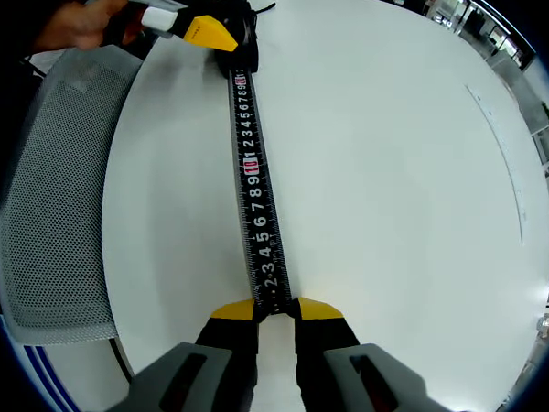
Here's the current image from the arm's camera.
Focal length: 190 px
### Tell me how far into the scene the spot at pixel (255, 135) sits, measured from the camera. In inches, please. Use a full sentence.
From the viewpoint of this photo, the spot at pixel (255, 135) is 5.4 inches away.

### What is the distance between the camera and the spot at pixel (201, 241)? In inches, please. Use a full sentence.
The z-distance from the camera to the spot at pixel (201, 241) is 5.5 inches.

### Which is at a greater distance from the camera, the spot at pixel (331, 292) or the spot at pixel (345, 144)? Use a full sentence.
Comparing how far the spot at pixel (331, 292) and the spot at pixel (345, 144) are from the camera, the farther is the spot at pixel (345, 144).

